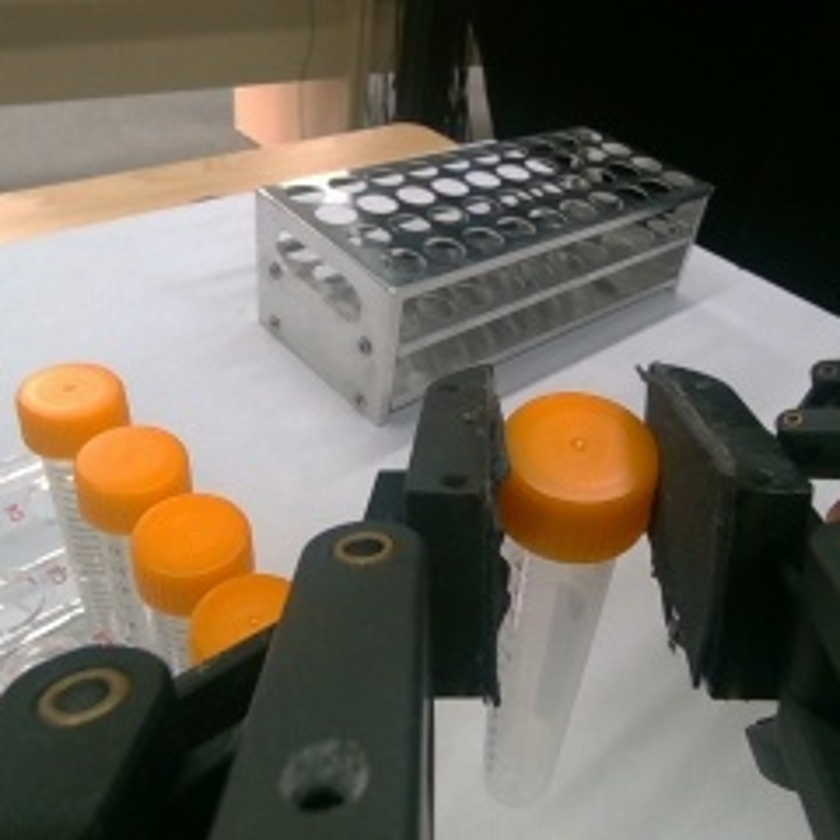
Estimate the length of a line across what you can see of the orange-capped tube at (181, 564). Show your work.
True size ≈ 2.4 cm
Endpoints: (148, 616), (225, 499)
Size in the image = √((225 - 148)² + (616 - 499)²) = 140 px
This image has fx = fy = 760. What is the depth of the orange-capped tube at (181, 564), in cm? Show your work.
Depth = focal length × true size / size in the image = 760 × 2.4 / 140 = 13.0 cm
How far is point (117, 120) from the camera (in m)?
2.274
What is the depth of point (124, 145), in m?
2.143
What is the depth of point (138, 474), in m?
0.145
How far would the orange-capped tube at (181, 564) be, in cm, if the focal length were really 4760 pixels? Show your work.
Depth = focal length × true size / size in the image = 4760 × 2.4 / 140 = 81.6 cm
